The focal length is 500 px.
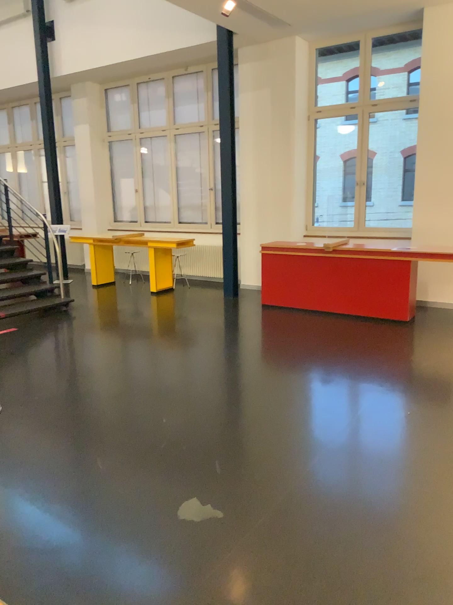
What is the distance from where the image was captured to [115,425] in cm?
349

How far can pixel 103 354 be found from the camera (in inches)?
197

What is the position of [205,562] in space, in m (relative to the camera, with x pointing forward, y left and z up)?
(2.18, 0.09, -1.16)

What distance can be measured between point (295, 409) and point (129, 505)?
152 centimetres

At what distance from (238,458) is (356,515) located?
80 centimetres

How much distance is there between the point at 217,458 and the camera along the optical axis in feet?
9.94

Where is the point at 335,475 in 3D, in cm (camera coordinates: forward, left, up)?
(281, -62, -100)

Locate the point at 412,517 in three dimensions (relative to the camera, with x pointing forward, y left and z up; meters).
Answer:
(2.44, -0.91, -1.08)

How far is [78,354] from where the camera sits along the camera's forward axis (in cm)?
499

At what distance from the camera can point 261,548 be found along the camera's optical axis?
88.6 inches

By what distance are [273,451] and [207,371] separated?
1.50 metres

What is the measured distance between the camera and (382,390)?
399 cm

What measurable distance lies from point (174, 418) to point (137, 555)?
139cm

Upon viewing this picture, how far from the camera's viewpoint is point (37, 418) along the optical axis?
3617mm

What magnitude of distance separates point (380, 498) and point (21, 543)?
1.77 m

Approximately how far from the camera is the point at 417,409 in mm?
3621

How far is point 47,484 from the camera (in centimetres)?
278
